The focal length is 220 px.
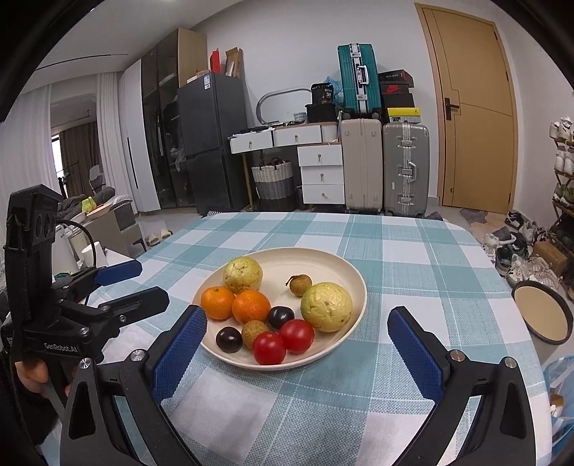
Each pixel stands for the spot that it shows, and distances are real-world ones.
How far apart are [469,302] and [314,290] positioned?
0.21 metres

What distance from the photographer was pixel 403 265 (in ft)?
1.01

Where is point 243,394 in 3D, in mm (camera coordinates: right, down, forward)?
(-48, 130, 158)

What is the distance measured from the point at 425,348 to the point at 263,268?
28.2cm

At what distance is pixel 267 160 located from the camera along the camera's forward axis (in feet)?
6.52

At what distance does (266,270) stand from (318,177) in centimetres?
161.3

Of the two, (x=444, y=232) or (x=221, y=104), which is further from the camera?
(x=221, y=104)

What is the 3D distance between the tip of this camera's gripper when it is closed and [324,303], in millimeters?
69

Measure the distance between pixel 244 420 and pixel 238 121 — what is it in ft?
7.72

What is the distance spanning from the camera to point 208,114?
5.510 ft

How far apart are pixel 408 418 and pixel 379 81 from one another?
2.06 metres

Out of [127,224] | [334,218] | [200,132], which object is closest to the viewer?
[334,218]

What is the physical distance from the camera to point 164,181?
247.5cm

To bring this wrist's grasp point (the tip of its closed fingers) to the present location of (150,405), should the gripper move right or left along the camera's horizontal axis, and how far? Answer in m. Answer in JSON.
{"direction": "left", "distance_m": 0.041}

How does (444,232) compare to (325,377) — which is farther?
(444,232)

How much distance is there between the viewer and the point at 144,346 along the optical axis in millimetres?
204

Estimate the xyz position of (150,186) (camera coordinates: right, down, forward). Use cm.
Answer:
(-212.4, -89.2, 257.6)

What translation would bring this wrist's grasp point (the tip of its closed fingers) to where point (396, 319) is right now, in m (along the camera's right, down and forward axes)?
(0.045, -0.003, -0.037)

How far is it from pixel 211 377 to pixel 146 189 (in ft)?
11.21

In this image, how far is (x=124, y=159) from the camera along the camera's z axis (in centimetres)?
251.3

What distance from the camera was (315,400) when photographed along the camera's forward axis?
15.0cm

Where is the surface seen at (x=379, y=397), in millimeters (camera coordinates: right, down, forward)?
(68, 124, 142)

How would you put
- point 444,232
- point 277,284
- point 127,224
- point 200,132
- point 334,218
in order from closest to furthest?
point 277,284 → point 444,232 → point 334,218 → point 127,224 → point 200,132

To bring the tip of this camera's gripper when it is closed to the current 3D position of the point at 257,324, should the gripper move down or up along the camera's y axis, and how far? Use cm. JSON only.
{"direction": "down", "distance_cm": 3.7}

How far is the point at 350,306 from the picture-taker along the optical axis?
0.658ft

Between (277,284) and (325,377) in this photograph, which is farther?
(277,284)

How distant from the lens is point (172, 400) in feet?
0.48
